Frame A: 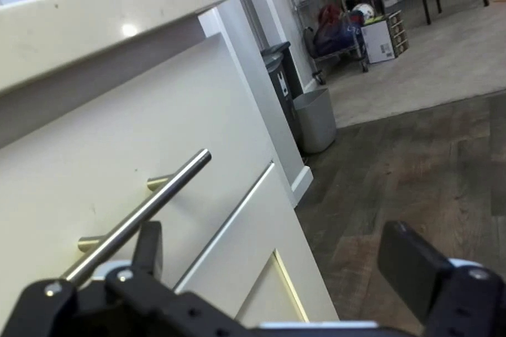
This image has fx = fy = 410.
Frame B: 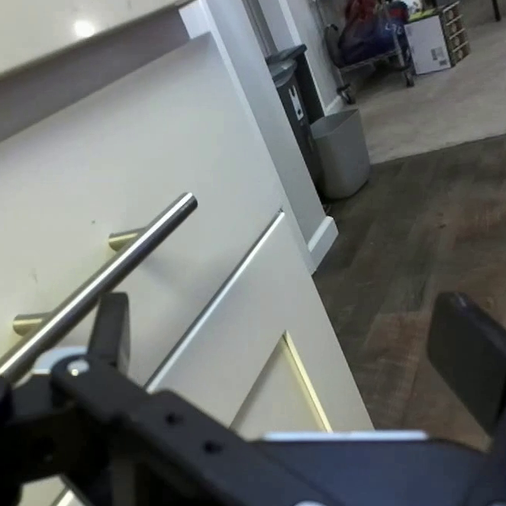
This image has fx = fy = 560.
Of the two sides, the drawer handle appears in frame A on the left.
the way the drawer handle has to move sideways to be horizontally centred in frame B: right.
